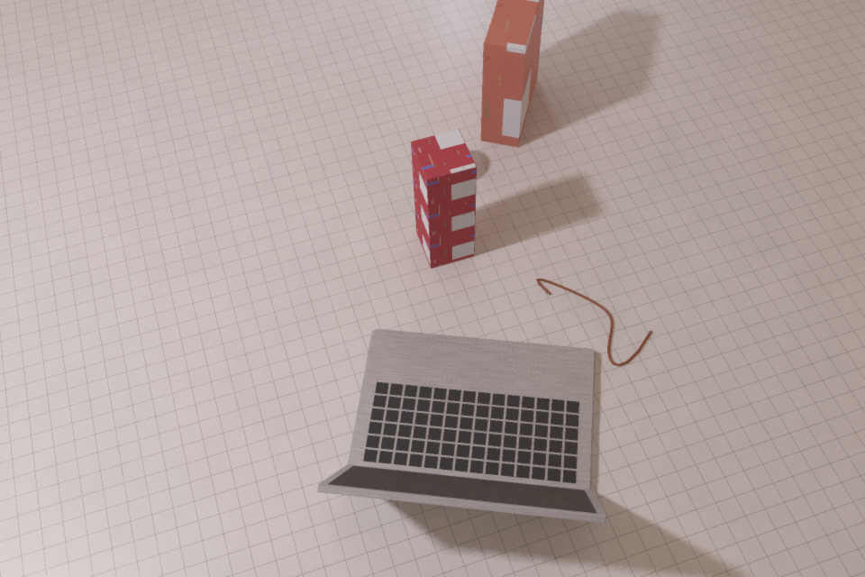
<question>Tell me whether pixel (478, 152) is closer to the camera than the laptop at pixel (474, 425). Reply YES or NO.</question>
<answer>NO</answer>
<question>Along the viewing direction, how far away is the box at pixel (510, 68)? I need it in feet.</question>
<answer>4.4ft</answer>
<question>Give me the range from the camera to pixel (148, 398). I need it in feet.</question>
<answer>4.1ft</answer>
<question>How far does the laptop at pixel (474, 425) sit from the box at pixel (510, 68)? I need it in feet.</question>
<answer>1.7ft</answer>
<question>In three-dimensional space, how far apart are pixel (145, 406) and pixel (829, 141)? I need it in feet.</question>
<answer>3.5ft</answer>
